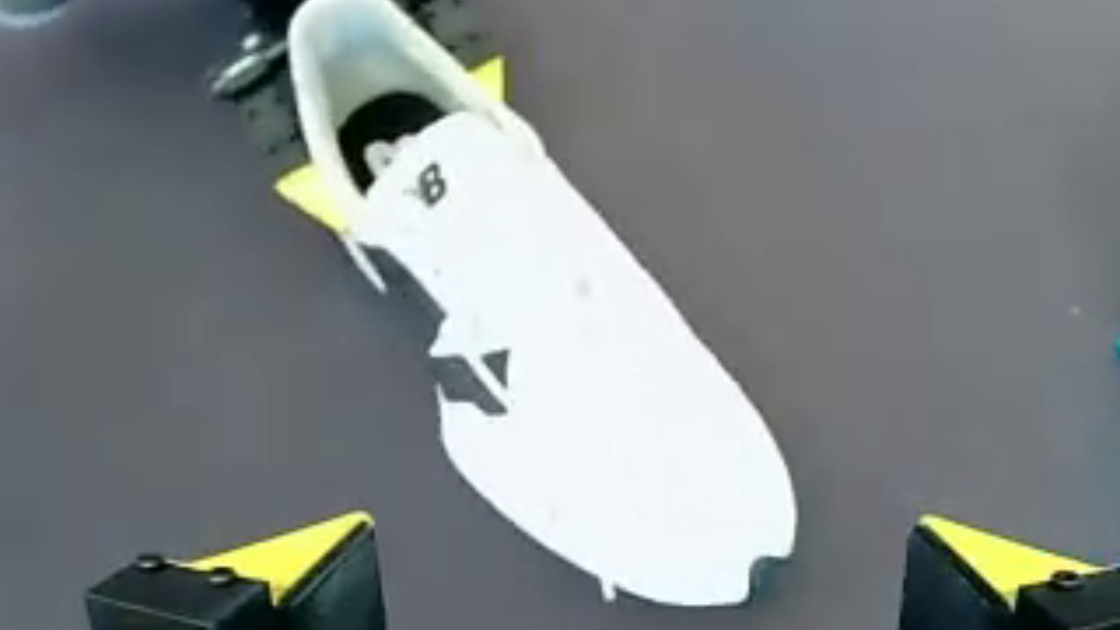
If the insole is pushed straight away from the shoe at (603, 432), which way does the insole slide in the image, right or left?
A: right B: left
B: left
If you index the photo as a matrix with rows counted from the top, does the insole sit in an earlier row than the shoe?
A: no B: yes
B: yes
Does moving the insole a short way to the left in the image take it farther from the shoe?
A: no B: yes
B: yes
